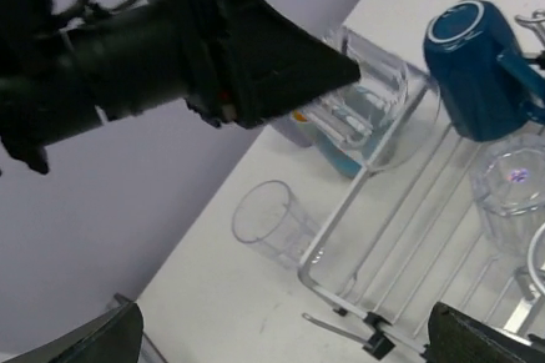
- How wide is the blue mug, for grasping purposes?
- Around 3.0 inches.
- So how far away from us is the blue mug in this picture?
- Around 16.3 inches.
- Can you estimate how long the blue mug is?
- Around 4.8 inches.
- Between the rack at (403, 242) and the blue mug at (491, 90), what's the distance?
- Around 7.0 inches.
